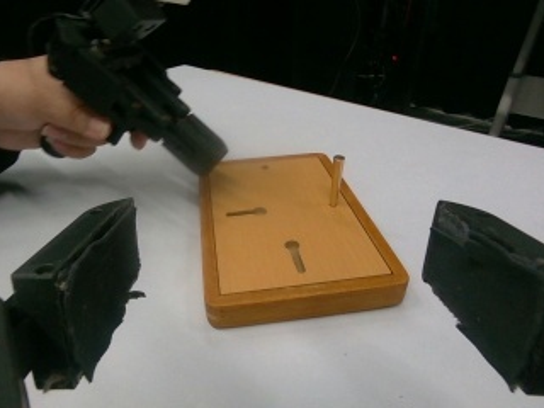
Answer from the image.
Q: What distance is the spot at pixel (73,211) from the camera at?
A: approx. 306 mm
Q: the depth at the spot at pixel (425,361)?
A: approx. 201 mm
Q: I'd like to know which is nearer the camera: the spot at pixel (260,121) or the spot at pixel (337,327).
A: the spot at pixel (337,327)
Q: Give me the range from the camera to the spot at pixel (315,357).
A: approx. 201 mm
Q: Guess how far the spot at pixel (208,245) is from the lens.
A: approx. 242 mm
Q: Please tell me the depth of the spot at pixel (252,136) as seen from the camera.
A: approx. 438 mm
